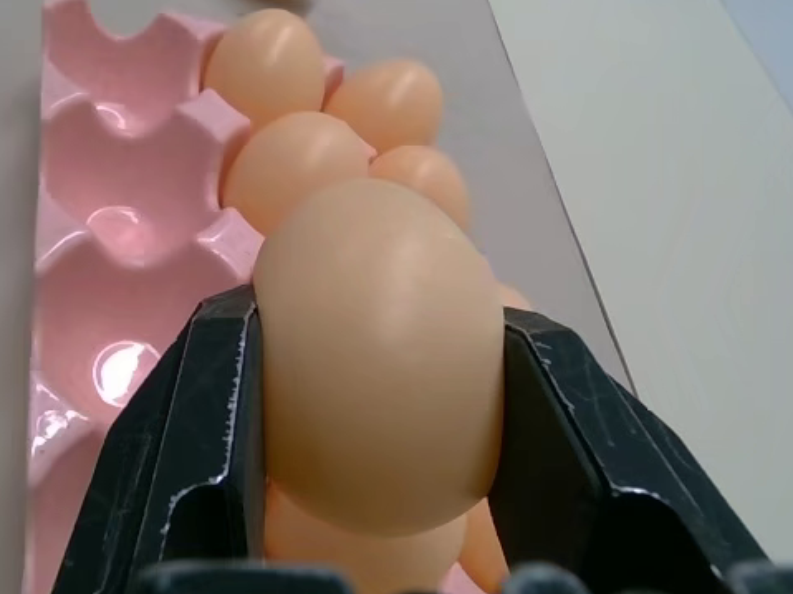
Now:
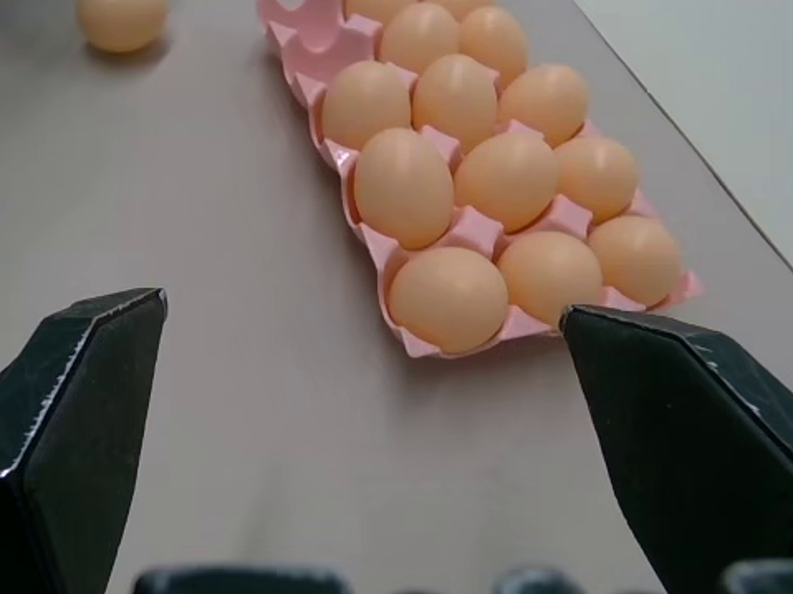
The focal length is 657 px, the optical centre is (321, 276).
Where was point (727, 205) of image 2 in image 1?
hidden
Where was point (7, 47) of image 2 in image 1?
out of view
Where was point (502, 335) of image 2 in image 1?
out of view
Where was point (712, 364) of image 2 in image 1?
on the gripper
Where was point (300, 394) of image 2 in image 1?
out of view
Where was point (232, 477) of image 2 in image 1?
out of view
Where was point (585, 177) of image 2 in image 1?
hidden
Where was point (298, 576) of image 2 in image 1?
on the gripper
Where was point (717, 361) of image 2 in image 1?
on the gripper
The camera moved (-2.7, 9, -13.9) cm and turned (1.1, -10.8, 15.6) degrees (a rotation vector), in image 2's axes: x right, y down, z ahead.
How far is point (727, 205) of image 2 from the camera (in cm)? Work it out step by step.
Same point in image 1: hidden, so can't triangulate
Depth by eye ~ 34.4 cm
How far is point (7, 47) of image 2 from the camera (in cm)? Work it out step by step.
Same point in image 1: out of view, so can't triangulate
Depth by eye ~ 33.2 cm
